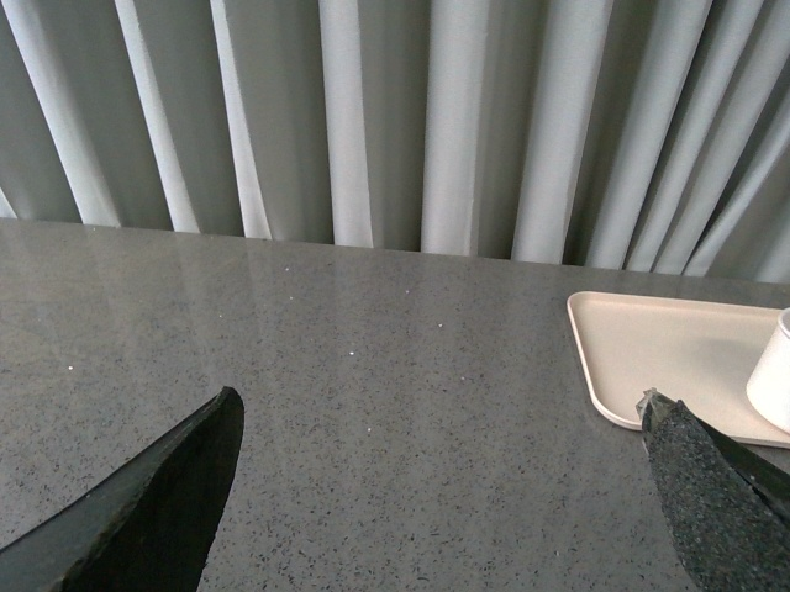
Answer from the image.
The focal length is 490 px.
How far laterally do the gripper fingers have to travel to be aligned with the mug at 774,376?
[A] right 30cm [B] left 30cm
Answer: A
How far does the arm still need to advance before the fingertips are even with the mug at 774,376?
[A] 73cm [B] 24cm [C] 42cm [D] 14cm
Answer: B
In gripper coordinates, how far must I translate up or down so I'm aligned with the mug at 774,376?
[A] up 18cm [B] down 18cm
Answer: B
